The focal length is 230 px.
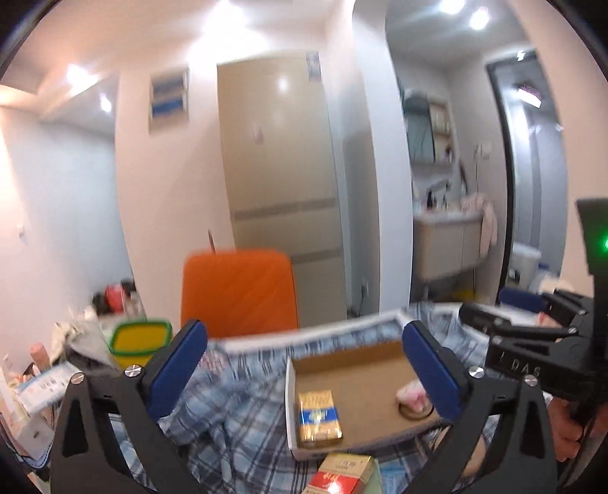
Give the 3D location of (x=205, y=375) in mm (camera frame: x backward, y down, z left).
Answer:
(-355, 220, 175)

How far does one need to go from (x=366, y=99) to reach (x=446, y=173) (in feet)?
3.759

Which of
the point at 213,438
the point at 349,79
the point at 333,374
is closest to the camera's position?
the point at 213,438

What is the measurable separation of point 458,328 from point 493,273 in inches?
68.37

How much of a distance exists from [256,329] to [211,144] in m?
1.311

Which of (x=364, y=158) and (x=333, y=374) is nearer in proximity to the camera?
(x=333, y=374)

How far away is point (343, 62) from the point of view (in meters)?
1.157

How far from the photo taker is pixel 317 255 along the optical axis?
1.143 metres

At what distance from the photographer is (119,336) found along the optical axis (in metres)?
0.352

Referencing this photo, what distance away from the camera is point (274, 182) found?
1.019 meters

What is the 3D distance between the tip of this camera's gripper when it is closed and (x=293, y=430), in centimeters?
21.7

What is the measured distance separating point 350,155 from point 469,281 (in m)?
1.635

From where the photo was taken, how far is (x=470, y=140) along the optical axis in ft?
4.986

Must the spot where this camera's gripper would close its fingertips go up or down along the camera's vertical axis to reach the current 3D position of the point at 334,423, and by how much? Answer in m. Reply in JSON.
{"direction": "down", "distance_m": 0.192}

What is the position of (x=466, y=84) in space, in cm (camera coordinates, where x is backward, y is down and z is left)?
(-130.4, -154.9, -149.7)

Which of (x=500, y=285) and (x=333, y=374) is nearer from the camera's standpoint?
(x=333, y=374)

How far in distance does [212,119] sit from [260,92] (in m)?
0.603

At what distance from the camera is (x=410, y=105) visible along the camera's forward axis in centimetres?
149.6

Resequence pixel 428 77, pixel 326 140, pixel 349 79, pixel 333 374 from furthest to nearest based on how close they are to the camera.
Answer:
pixel 428 77 → pixel 349 79 → pixel 326 140 → pixel 333 374

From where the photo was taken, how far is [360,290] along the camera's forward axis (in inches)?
65.04

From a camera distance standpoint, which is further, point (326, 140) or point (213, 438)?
point (326, 140)

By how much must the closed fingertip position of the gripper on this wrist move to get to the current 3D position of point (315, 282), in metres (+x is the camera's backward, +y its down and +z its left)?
(-1.037, 0.108, -0.067)

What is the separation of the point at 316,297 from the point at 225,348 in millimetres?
766

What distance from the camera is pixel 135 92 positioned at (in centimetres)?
110.3

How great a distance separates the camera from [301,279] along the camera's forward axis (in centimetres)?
115.1

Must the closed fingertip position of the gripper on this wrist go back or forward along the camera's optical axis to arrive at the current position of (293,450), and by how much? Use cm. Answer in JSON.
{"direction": "forward", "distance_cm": 6.8}

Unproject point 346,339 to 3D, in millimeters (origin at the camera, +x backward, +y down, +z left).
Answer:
(-470, 183, -94)
